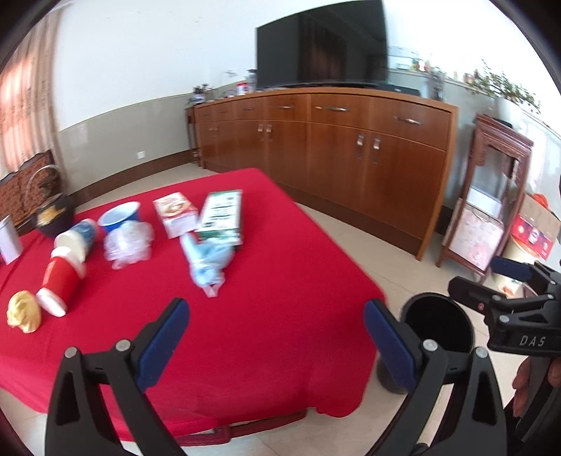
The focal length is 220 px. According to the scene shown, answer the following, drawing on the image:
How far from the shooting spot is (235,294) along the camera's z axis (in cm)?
22.4

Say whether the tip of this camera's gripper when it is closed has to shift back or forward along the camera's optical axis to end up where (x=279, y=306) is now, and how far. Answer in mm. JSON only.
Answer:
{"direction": "forward", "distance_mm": 79}

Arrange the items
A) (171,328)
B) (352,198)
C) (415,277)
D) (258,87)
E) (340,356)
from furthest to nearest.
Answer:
(258,87) > (352,198) > (415,277) > (340,356) > (171,328)

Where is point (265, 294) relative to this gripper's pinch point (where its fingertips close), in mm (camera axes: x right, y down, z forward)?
(-9, 24, 93)

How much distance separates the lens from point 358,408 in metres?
0.421

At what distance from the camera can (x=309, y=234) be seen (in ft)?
1.021

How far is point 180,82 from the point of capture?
6.552ft

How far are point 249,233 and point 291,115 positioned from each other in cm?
112.1

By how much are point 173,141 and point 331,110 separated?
2216 millimetres

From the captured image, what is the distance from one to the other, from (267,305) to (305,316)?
4.1cm

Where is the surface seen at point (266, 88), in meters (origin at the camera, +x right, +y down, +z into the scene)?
(-0.066, -1.258, 1.477)

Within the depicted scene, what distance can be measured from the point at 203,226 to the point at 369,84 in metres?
1.288

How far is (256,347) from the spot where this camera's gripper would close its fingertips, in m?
0.080

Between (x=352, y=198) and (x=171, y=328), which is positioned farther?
(x=352, y=198)

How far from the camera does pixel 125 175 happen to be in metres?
2.112

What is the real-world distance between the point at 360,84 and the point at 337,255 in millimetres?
1262

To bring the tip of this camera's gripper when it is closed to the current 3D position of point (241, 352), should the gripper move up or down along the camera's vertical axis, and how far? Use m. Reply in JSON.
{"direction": "down", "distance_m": 0.067}

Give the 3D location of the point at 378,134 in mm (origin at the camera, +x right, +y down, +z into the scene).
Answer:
(487, -491, 834)

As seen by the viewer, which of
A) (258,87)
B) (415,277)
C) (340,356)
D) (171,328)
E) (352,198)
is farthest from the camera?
(258,87)

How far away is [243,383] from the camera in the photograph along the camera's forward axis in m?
0.192

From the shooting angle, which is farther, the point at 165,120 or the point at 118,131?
the point at 165,120

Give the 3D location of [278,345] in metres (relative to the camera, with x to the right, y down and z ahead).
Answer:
(0.004, 0.098, 0.180)

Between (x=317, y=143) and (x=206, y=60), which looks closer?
(x=317, y=143)

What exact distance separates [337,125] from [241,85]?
4.387 ft

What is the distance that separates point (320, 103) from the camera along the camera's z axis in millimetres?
974

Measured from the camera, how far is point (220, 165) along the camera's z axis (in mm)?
2026

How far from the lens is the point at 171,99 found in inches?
80.48
